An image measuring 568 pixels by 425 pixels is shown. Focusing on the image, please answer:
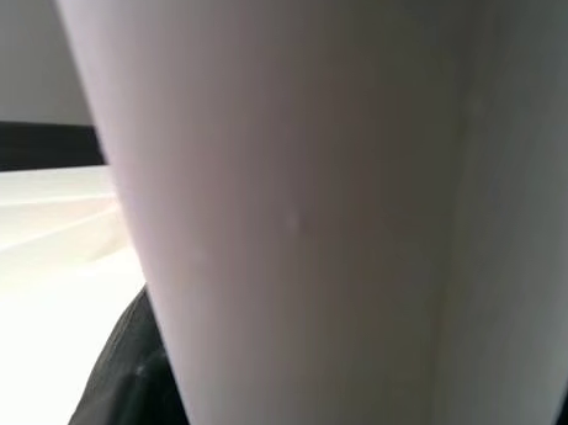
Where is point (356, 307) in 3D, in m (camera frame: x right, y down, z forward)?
(0.007, 0.010, 0.052)

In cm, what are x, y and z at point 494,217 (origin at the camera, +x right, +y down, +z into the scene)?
(2.0, 0.0, 4.7)

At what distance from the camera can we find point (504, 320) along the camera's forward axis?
5.4 cm

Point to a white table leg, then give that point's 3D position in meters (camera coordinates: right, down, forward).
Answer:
(318, 184), at (0.003, -0.003, 0.046)

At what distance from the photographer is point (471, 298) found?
0.052 m

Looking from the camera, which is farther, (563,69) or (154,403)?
(154,403)

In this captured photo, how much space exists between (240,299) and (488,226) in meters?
0.026

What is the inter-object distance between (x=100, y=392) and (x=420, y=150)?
0.048 meters

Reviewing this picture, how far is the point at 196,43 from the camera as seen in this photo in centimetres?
4.3

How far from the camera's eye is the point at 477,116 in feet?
0.139

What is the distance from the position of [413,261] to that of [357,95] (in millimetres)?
18

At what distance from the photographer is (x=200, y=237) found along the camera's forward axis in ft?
0.174

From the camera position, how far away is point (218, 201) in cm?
5.0

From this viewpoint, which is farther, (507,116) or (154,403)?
(154,403)

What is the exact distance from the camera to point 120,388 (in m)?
0.062

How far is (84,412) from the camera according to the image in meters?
0.063
